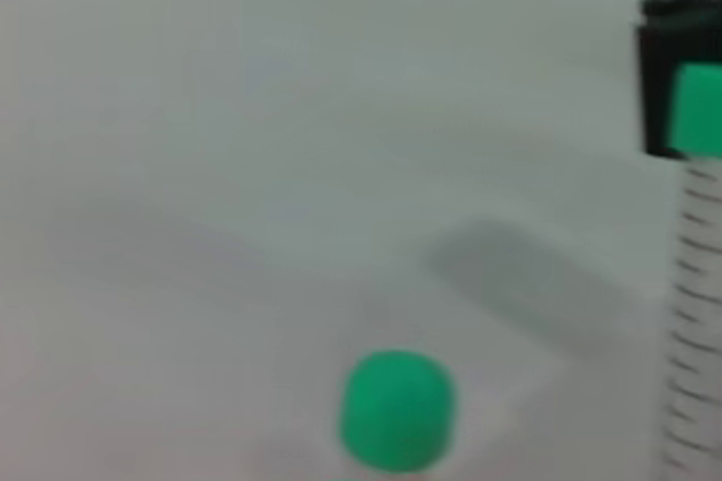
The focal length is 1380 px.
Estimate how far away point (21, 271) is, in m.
0.427
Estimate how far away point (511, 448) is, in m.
0.399
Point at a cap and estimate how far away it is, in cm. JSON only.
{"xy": [396, 425], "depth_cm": 23.8}
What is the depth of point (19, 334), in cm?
40.3
